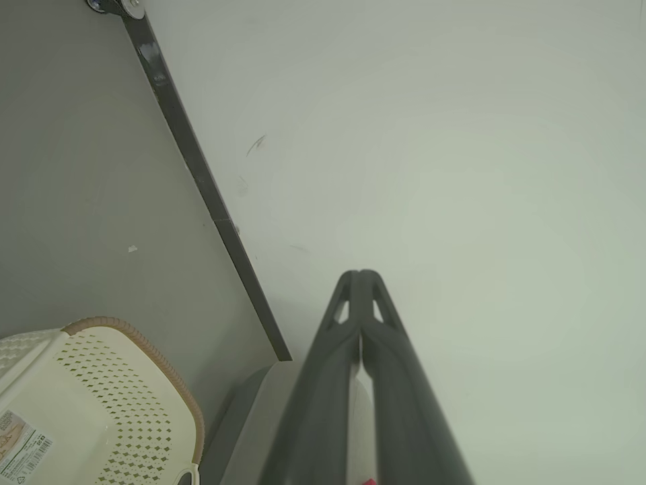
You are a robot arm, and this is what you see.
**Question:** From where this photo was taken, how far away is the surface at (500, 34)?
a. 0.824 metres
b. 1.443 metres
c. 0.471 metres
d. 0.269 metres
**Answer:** c

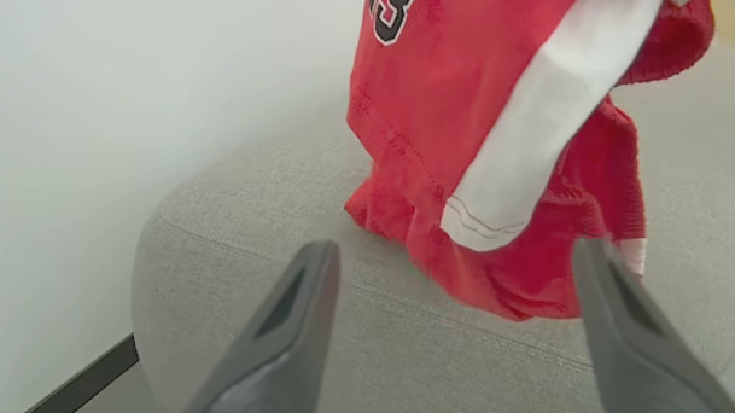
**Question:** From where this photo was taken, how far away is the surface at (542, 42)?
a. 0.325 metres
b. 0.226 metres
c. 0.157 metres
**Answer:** c

